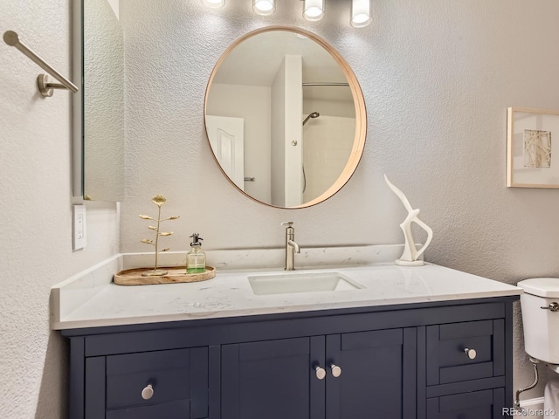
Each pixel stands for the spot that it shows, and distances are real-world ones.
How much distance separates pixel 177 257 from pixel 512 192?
1754 mm

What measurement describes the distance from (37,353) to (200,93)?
43.2 inches

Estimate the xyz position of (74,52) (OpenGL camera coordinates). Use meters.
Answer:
(-0.58, 0.44, -0.94)

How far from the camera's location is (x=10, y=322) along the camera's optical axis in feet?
2.13

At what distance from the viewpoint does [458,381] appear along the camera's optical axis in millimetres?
1081

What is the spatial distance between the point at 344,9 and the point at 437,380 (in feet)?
5.29

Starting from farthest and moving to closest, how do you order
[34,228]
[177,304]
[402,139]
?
[402,139]
[177,304]
[34,228]

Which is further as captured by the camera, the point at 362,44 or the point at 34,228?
the point at 362,44

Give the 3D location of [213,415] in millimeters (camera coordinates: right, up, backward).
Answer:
(-180, -561, -902)

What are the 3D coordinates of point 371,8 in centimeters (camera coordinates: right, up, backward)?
(45, 99, -163)

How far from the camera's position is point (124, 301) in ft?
3.24

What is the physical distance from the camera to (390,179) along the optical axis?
1.64 metres

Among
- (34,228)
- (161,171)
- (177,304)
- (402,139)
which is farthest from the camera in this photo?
(402,139)

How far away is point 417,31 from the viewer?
66.1 inches

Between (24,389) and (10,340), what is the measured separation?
0.42ft

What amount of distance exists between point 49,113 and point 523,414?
2456 mm

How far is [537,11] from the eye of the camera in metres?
1.84

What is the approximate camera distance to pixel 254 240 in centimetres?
150

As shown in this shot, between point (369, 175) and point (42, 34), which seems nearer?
point (42, 34)

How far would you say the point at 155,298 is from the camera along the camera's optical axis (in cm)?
102

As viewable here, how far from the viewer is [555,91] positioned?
186 cm

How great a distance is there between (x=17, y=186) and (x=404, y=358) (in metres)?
1.11

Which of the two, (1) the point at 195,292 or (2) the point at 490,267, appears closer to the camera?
(1) the point at 195,292
